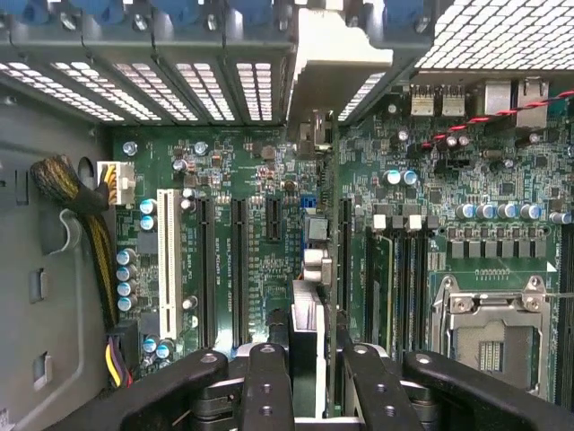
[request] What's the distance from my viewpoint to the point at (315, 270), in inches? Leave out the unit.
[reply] 5.3
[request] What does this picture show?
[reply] It shows the inside of a computer case with a green motherboard, seen from above a black robotic gripper.
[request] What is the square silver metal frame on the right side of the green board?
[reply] It is a processor socket.
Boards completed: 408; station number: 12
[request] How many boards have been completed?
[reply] 408 boards
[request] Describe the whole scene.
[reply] An open computer case holds a green circuit board with black and white slots, capacitors and a metal processor socket. Perforated metal slot covers run along the top, and a bundle of black and yellow wires plugs in at the left. The black jaws of a gripper reach in from the bottom.
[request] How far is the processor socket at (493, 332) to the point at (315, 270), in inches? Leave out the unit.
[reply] 6.0
